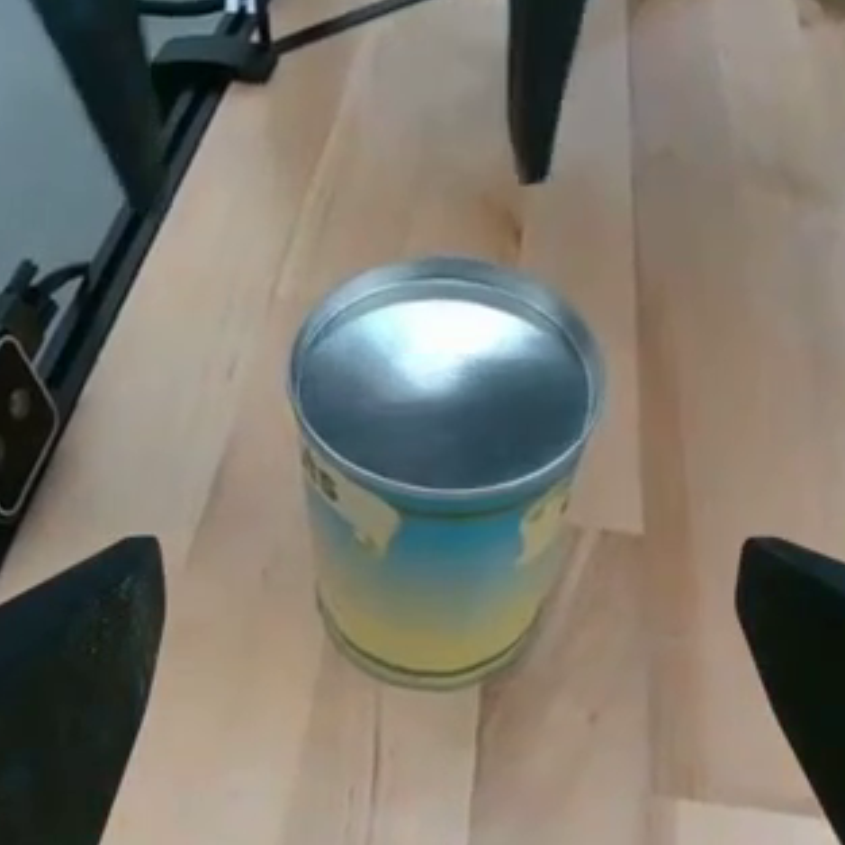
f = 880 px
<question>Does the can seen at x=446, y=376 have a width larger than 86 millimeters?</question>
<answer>No</answer>
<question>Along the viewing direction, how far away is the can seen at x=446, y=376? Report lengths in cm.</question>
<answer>That's 18.8 centimeters.</answer>
